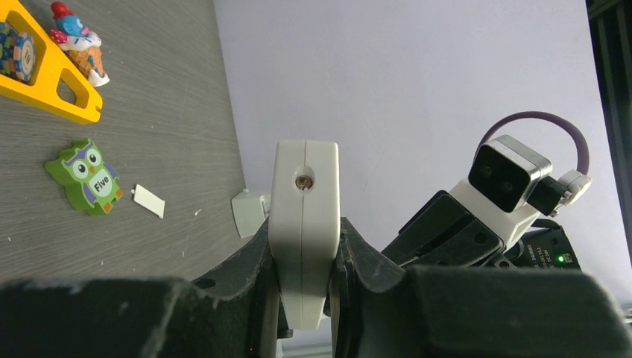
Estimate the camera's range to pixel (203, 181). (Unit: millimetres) About 604 mm from the camera.
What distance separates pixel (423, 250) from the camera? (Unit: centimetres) The camera is 22.2 cm from pixel (423, 250).
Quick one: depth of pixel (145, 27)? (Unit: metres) Around 0.493 m.
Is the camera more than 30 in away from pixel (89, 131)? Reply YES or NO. NO
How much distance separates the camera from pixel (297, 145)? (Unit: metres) Depth: 0.098 m.
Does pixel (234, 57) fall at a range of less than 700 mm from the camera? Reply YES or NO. NO
